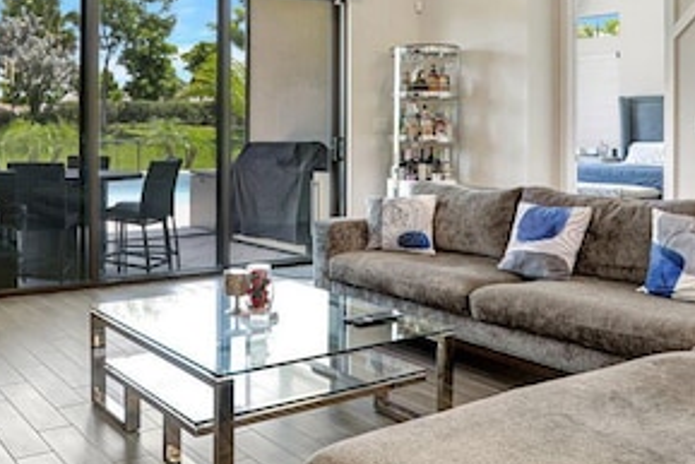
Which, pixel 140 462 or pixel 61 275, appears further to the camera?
pixel 61 275

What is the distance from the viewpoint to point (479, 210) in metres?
4.34

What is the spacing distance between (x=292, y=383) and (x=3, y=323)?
2.25 meters

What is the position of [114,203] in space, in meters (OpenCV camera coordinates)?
(-1.64, -0.20, 5.25)

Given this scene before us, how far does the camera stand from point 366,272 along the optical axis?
4113mm

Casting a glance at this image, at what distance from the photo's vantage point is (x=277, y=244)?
6.29 metres

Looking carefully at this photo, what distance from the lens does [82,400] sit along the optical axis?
3.19 meters

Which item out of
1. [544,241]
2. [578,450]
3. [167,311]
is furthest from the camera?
[544,241]

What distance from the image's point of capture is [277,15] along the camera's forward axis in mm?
6020

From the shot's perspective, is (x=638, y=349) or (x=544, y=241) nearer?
(x=638, y=349)

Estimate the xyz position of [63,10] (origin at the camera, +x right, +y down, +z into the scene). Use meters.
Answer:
(-1.91, -1.48, 4.84)

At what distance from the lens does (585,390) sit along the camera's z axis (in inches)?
86.3

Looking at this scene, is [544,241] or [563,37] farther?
[563,37]

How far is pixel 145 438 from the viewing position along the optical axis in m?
2.89

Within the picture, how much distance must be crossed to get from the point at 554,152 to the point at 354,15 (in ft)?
6.42

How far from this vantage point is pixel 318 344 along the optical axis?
9.21ft

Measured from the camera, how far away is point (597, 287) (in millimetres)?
3581

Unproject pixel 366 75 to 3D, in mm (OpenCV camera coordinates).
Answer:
(151, -1348, 6562)

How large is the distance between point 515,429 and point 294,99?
15.4 feet

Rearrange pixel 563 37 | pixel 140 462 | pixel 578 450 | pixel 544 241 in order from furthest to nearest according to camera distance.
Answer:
pixel 563 37 > pixel 544 241 > pixel 140 462 > pixel 578 450

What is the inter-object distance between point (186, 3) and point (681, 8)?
132 inches

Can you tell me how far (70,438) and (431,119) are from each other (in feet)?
14.7

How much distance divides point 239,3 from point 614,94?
20.4 feet
